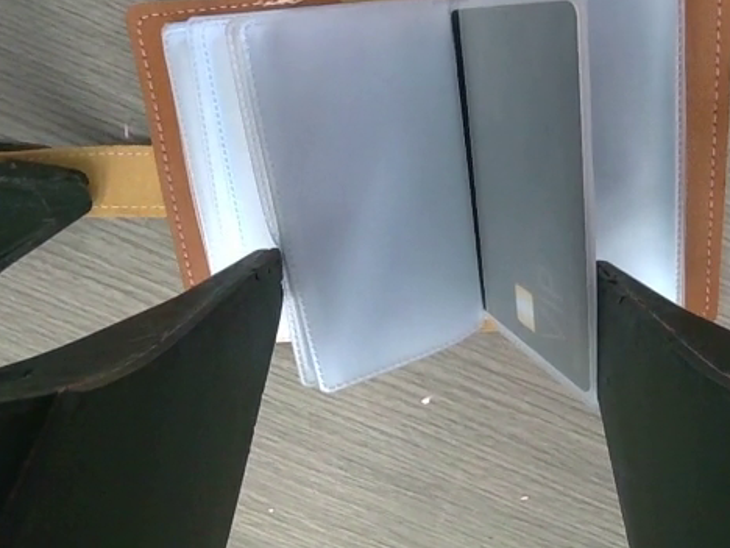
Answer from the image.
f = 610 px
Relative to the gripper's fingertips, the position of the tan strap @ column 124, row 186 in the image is higher.
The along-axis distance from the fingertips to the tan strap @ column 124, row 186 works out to 3.3 centimeters.
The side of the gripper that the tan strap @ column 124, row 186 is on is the left.
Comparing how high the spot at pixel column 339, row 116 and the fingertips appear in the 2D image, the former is higher.
